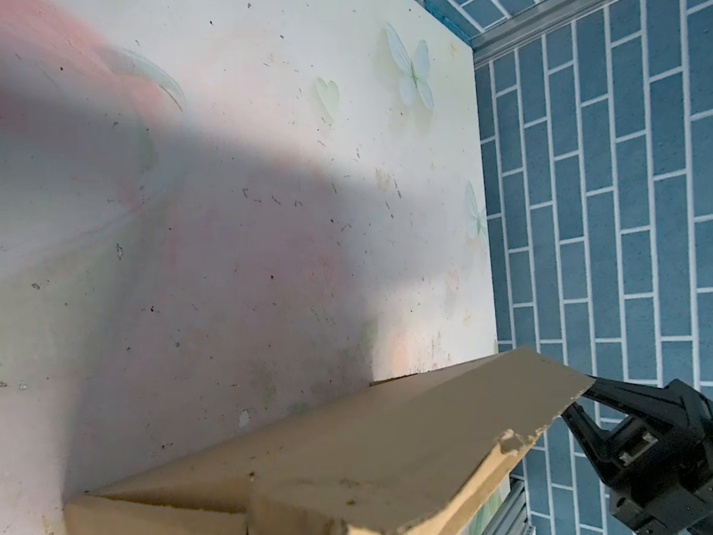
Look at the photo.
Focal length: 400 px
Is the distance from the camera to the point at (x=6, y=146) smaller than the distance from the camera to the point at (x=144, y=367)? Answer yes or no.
yes
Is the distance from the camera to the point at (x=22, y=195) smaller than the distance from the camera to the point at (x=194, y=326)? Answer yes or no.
yes
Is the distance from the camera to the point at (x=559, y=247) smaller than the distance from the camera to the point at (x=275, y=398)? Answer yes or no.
no
